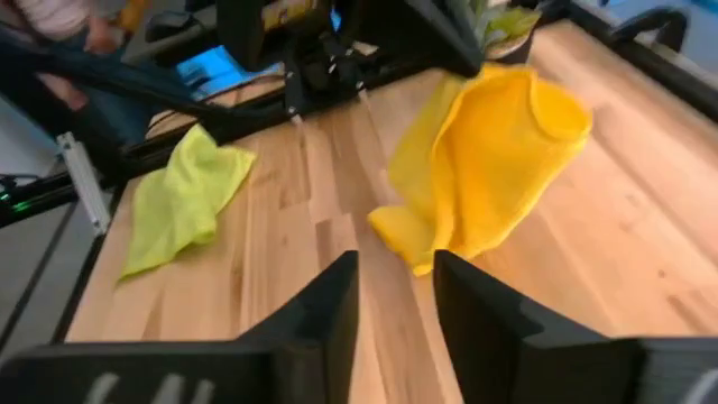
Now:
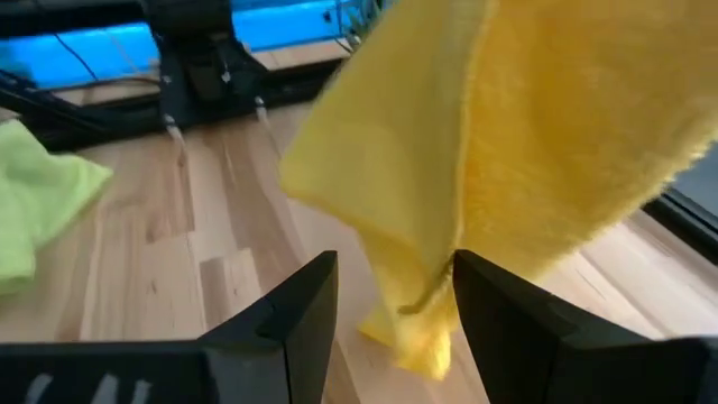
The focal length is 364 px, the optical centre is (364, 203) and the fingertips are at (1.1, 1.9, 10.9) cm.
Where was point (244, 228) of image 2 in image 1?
[345, 196]
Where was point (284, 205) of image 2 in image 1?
[376, 175]
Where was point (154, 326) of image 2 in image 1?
[285, 269]
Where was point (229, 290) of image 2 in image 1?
[335, 244]
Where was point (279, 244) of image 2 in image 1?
[372, 208]
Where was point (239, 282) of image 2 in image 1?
[342, 238]
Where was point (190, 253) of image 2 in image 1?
[308, 216]
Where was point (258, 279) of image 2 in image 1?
[355, 236]
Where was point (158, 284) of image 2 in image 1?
[288, 239]
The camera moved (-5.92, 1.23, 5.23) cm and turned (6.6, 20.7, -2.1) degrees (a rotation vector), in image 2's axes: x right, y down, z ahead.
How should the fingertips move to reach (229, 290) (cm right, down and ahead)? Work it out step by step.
Match in image 1: (335, 244)
Lens distortion: small
With the camera's turn undone = (335, 244) rotated by (-6.6, -20.7, 2.1) degrees = (187, 290)
Shift in x = 187 − 229 = -42 px
Pixels from centre = 187 − 364 = -177 px
Depth = (focal length × move right − pixels from centre × move ahead) / shift = (364 × (-5.92) − (-177) × 5.23) / (-42) = (-2154.88 − (-925.71)) / (-42) = -1229.17 / (-42) = 29.3 cm
Right of the camera ≈ -11.0 cm
Down from the camera ≈ 7.1 cm
Offset = (right, down, depth) − fingertips = (-11.0, 7.1, 29.3) − (1.1, 1.9, 10.9) = (-12.1, 5.2, 18.4) cm
Between the fingers? no
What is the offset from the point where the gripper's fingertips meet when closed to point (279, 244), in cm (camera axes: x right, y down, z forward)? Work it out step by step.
Match in image 1: (372, 208)
Lens distortion: small
With the camera's turn undone = (372, 208) rotated by (-6.6, -20.7, 2.1) degrees = (234, 250)
Shift in x = 234 − 279 = -45 px
Pixels from centre = 234 − 364 = -130 px
Depth = (focal length × move right − pixels from centre × move ahead) / shift = (364 × (-5.92) − (-130) × 5.23) / (-45) = (-2154.88 − (-679.9)) / (-45) = -1474.98 / (-45) = 32.8 cm
Right of the camera = (x − centre x) × depth / focal length = (279 − 364) × 32.8 / 364 = -7.7 cm
Down from the camera = (y − centre y) × depth / focal length = (244 − 203) × 32.8 / 364 = 3.7 cm
Offset = (right, down, depth) − fingertips = (-7.7, 3.7, 32.8) − (1.1, 1.9, 10.9) = (-8.8, 1.8, 21.9) cm
Between the fingers? no
